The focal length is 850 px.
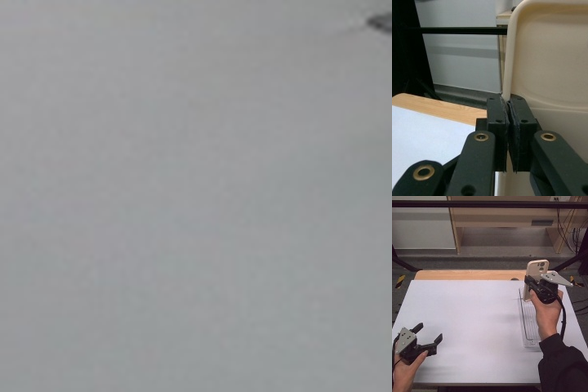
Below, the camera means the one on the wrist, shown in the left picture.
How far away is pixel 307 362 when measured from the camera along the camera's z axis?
0.252m

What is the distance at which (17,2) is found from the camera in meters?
0.460

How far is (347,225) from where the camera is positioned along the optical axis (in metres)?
0.316

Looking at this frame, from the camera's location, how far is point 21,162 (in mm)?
320

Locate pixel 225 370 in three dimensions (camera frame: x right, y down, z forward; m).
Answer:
(0.007, 0.048, 0.242)

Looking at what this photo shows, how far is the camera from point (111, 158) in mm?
332

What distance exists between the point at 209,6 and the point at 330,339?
271 millimetres

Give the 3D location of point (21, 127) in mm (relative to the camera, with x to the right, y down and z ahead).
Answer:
(-71, -28, 342)

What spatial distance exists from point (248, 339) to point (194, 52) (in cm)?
20.6

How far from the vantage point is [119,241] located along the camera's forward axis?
0.285 m

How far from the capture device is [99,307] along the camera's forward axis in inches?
10.05

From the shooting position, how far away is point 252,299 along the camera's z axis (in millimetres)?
272

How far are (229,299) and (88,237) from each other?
51mm

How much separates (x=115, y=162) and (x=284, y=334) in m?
0.104

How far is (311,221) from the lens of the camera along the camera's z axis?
314mm

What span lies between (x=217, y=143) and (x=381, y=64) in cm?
12.7

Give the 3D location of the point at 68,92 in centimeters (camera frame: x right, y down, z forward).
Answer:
(-5.7, -4.6, 37.5)
